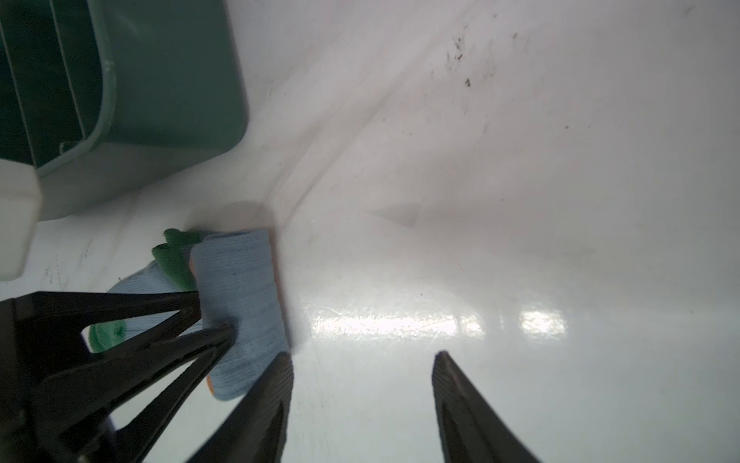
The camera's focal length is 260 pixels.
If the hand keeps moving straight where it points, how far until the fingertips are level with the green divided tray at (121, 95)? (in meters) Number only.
0.055
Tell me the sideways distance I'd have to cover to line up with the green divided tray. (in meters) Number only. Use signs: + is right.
-0.096
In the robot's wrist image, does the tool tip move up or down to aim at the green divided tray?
up
